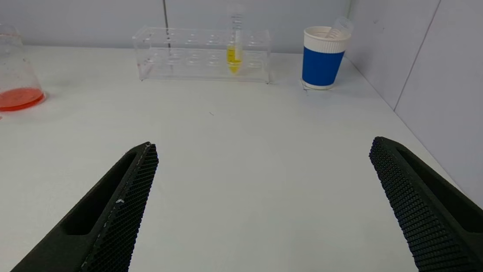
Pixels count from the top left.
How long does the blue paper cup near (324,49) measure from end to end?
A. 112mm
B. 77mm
A. 112mm
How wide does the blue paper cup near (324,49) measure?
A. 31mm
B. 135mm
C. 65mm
C. 65mm
